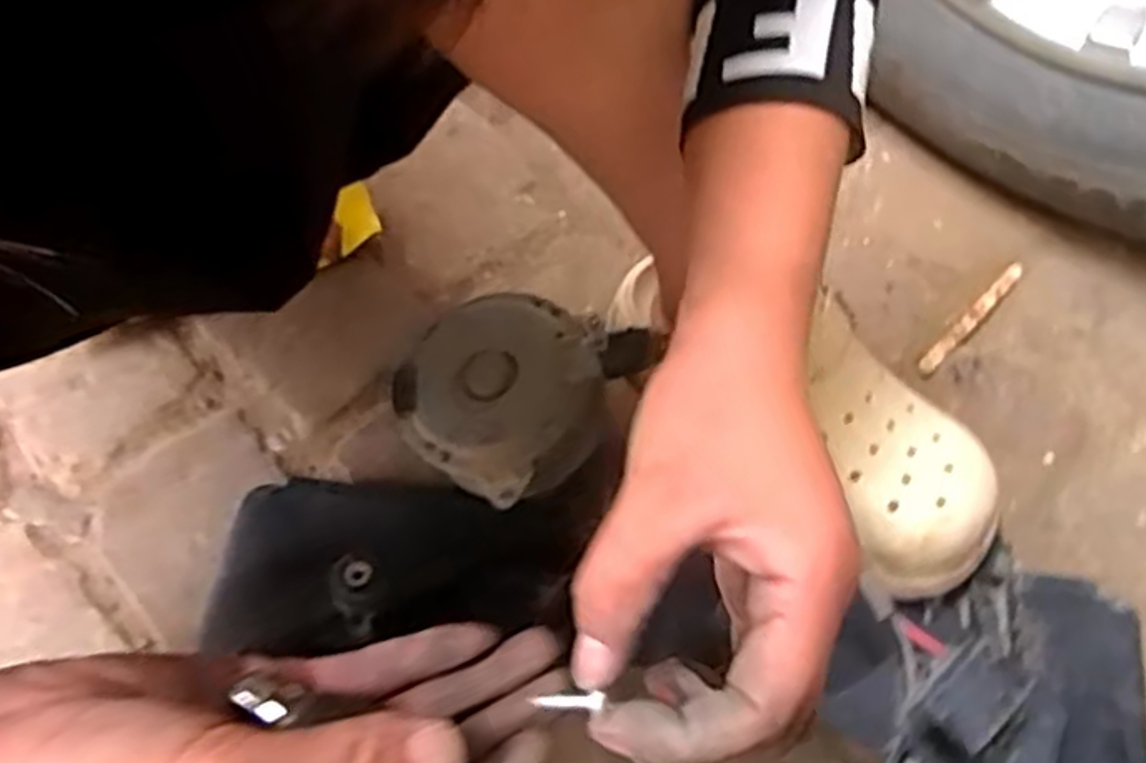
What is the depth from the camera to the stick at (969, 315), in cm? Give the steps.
Opposite edges: (1022, 265), (919, 375)
True size across the view ≈ 9.7 cm
Apparent size = √((1022 − 919)² + (375 − 265)²) = 151 px
Focal length ≈ 990 px
Depth = focal length × true size ÷ apparent size = 990 × 9.7 ÷ 151 = 63.6 cm
